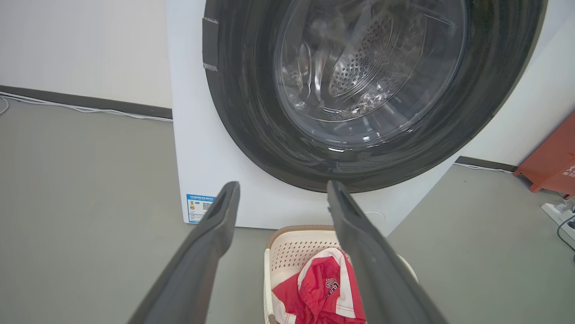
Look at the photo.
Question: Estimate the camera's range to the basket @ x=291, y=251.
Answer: approximately 0.525 m

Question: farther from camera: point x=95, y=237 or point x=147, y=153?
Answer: point x=147, y=153

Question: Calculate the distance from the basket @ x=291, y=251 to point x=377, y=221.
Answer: approximately 0.260 m

